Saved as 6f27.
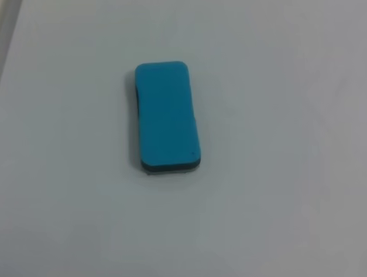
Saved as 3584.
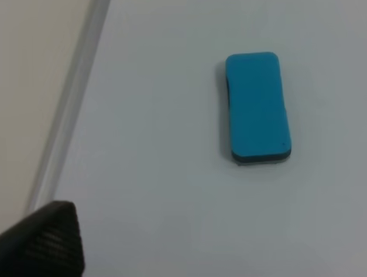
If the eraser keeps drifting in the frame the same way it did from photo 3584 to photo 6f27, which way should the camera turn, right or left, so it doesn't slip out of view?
Left
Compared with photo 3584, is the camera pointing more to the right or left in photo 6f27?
Right
